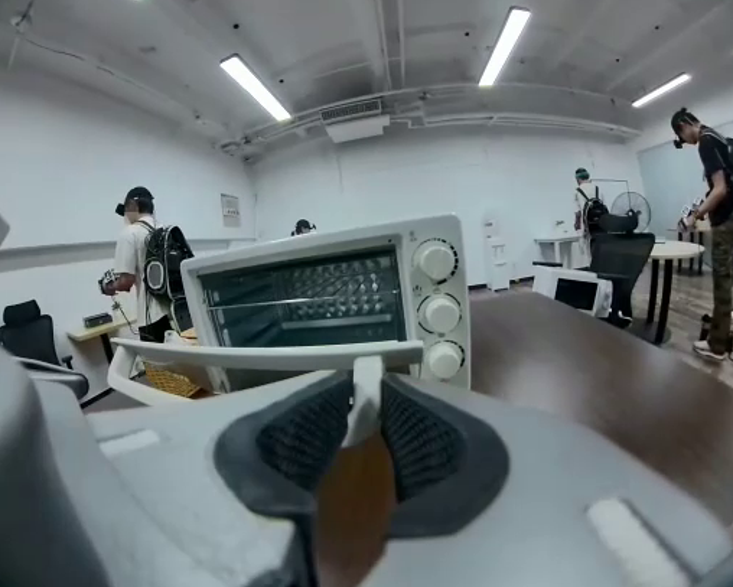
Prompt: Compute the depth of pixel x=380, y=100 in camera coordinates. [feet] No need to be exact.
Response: around 8 ft

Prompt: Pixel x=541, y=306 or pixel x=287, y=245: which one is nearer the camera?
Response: pixel x=287, y=245

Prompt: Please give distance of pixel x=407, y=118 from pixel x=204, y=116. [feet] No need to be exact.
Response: around 10 ft

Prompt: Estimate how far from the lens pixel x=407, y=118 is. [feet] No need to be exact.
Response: around 9 ft

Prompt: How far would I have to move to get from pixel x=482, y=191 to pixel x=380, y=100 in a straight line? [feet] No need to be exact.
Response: around 7 ft

